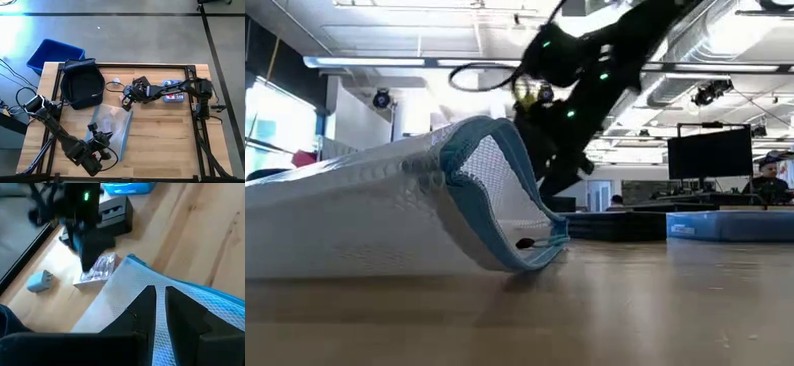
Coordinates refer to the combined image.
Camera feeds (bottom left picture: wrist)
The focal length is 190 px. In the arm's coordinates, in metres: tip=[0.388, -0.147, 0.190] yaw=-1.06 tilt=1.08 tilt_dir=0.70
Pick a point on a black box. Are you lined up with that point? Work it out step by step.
Black box: at (117, 211)
Going straight down, the gripper lands at: (202, 364)
Gap right in the image ≈ -0.124 m
Gap up in the image ≈ 0.322 m
Image right, in the arm's axes = (cos(yaw), sin(yaw)) = (cos(-1.06), sin(-1.06)) = (0.489, -0.872)
Image up, in the arm's axes = (-sin(yaw), cos(yaw)) = (0.872, 0.489)
Move = gap right × image right + gap up × image up = -0.124 × (0.489, -0.872) + 0.322 × (0.872, 0.489) = (0.220, 0.266) m
Goal = tip + move = (0.388, -0.147) + (0.220, 0.266) = (0.608, 0.119) m
Distance to move = √(0.220² + 0.266²) = 0.345 m
Lined up (within 0.02 m)? 0.345 ≥ 0.02, so no
